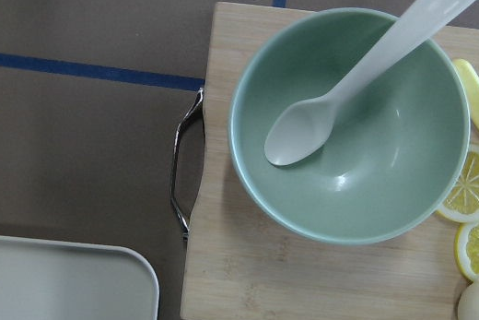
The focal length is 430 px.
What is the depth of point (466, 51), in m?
0.317
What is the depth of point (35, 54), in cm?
32.9
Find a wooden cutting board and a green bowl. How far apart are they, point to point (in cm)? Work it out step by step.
Wooden cutting board: pixel (255, 275), depth: about 31.9 cm
Green bowl: pixel (388, 164), depth: about 28.2 cm
Difference in the image plane: about 11.8 cm
Depth difference = 31.9 - 28.2 = 3.7 cm
Total distance = sqrt(difference in the image plane^2 + depth difference^2) = sqrt(11.8^2 + 3.7^2) = 12.4 cm
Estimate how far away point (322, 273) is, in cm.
31.9
